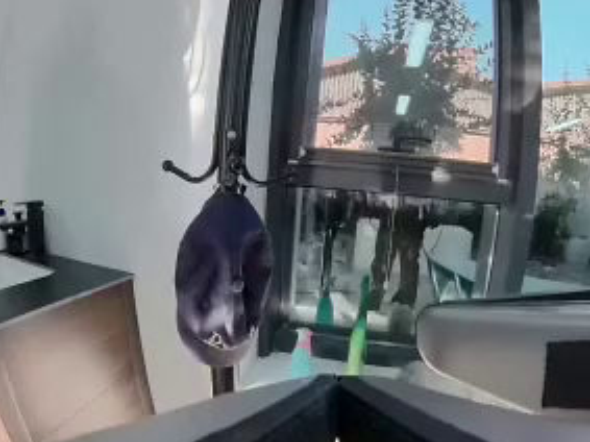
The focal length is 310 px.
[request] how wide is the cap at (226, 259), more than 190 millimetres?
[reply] No.
